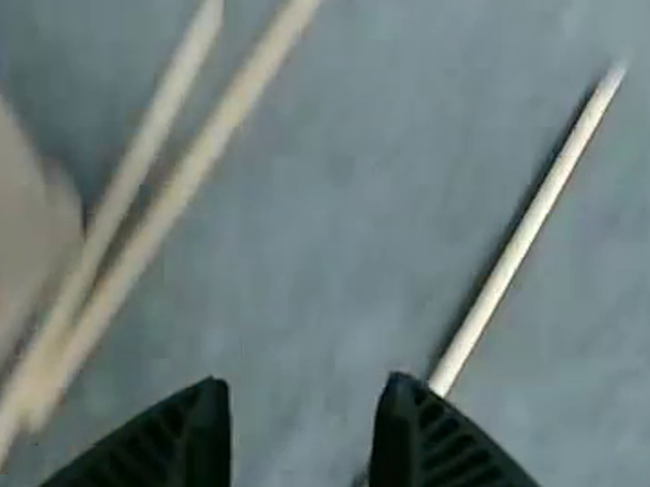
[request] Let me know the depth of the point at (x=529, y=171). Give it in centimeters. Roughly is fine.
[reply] 28 cm
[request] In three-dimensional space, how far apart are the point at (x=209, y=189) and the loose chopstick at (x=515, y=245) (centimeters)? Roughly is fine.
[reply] 10 cm
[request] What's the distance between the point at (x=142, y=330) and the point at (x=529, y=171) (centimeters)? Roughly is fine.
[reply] 14 cm
